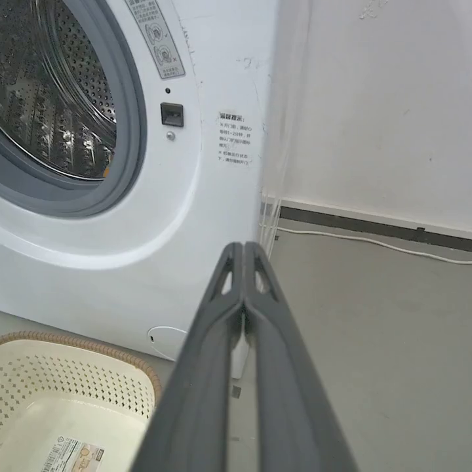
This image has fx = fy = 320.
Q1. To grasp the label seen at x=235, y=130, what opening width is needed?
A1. around 3.2 centimeters

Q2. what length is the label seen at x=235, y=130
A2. around 4.5 centimeters

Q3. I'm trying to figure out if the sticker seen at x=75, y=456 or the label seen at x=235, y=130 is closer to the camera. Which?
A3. the label

